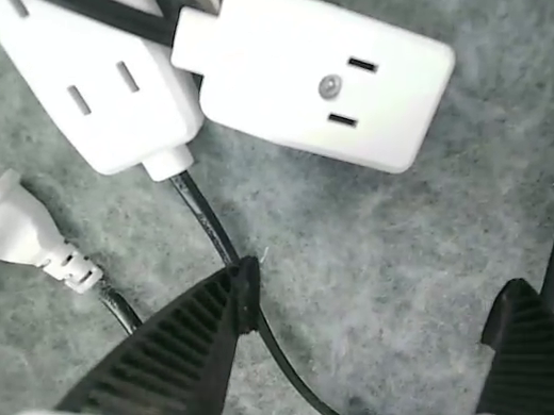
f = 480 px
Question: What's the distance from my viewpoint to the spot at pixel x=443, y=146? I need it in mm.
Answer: 120 millimetres

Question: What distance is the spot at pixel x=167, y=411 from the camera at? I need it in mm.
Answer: 82 millimetres

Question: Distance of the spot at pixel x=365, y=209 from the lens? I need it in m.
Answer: 0.127 metres

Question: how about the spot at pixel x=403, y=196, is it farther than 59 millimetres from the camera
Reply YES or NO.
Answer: YES

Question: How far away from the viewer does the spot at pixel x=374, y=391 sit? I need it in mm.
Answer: 156 millimetres

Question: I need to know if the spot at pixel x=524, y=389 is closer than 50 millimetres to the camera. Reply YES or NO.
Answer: NO

